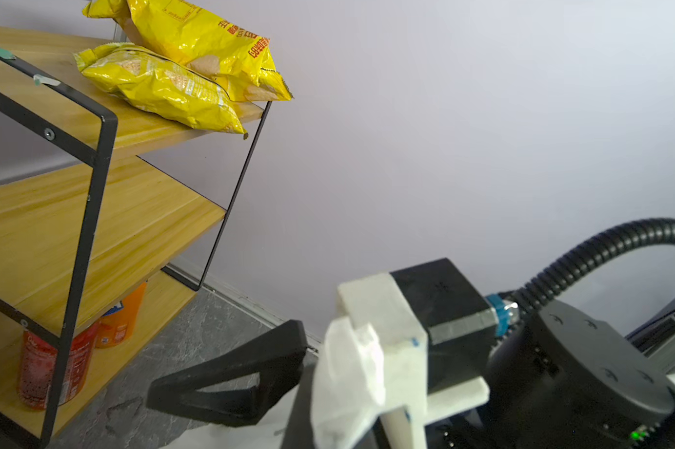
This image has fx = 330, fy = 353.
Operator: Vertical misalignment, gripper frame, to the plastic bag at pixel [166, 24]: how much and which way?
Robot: 0.083 m up
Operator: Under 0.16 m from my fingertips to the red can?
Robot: No
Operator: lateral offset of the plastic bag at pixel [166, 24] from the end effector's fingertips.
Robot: 0.153 m to the left
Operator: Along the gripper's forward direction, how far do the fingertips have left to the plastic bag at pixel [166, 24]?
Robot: 0.316 m
